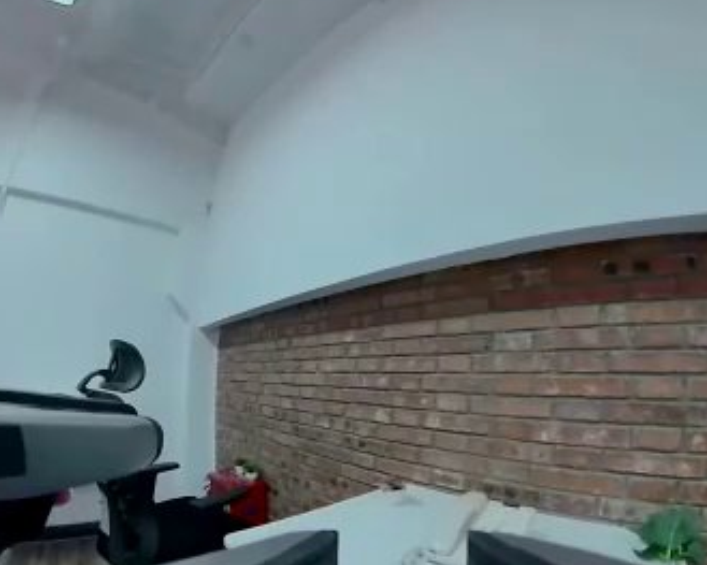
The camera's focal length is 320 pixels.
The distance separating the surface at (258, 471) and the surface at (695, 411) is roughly 182 cm.
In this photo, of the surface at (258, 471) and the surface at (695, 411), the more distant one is the surface at (258, 471).
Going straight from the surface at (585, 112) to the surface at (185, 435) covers 255 cm.
